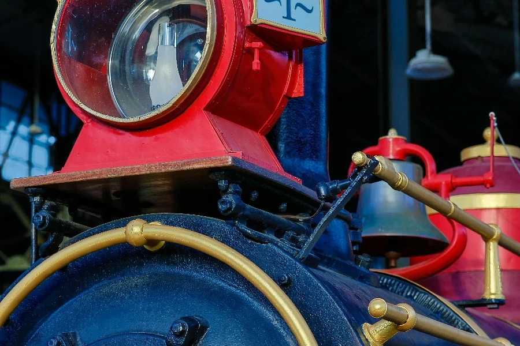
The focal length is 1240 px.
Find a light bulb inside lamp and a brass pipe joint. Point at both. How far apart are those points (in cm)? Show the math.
Light bulb inside lamp: pixel (166, 68), depth ≈ 387.8 cm
Brass pipe joint: pixel (139, 236), depth ≈ 355.3 cm
Offset across the image ≈ 51.0 cm
Depth offset = 387.8 − 355.3 = 32.5 cm
Straight-line distance = √(offset across the image² + depth offset²) = √(51.0² + 32.5²) = 60.5 cm
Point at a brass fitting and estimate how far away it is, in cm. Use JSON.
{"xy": [493, 267], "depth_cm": 478.1}
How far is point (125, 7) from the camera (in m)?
4.019
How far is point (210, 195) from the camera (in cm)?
383.1
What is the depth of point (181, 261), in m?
3.662
